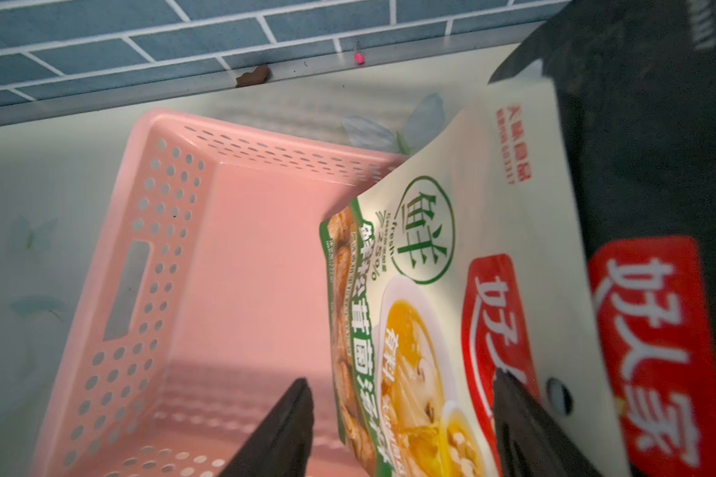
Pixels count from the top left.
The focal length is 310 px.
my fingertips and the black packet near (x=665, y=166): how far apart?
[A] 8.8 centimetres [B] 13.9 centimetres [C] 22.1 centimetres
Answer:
[A] 8.8 centimetres
